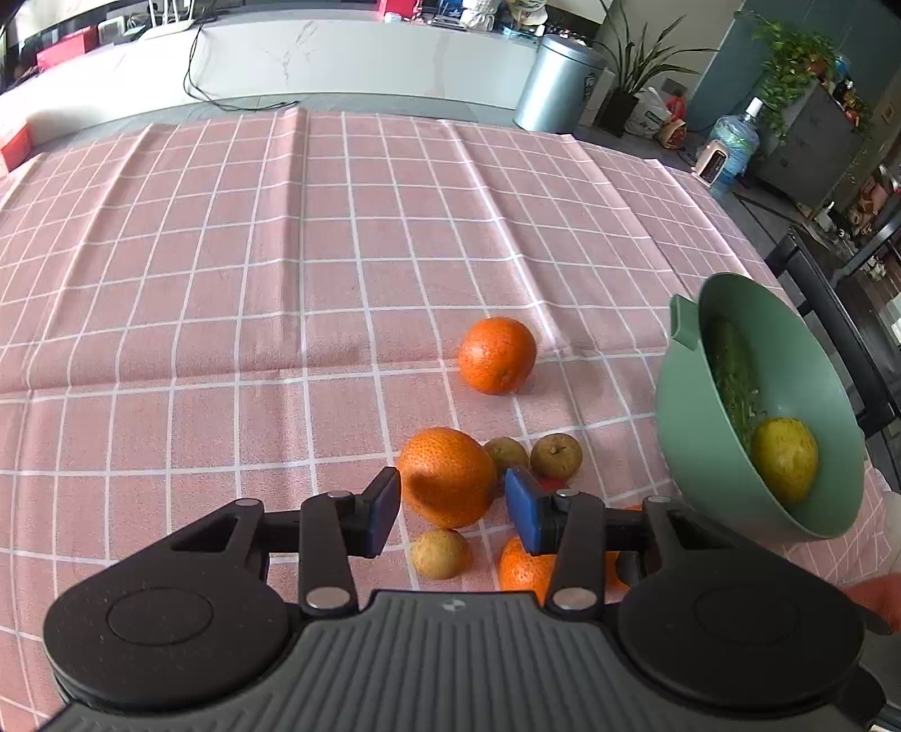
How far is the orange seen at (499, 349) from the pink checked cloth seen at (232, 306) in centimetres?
Roughly 15.9 centimeters in a straight line.
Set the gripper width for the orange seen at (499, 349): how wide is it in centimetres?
Probably around 3.9 centimeters.
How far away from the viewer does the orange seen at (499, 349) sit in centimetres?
21.2 centimeters, roughly.
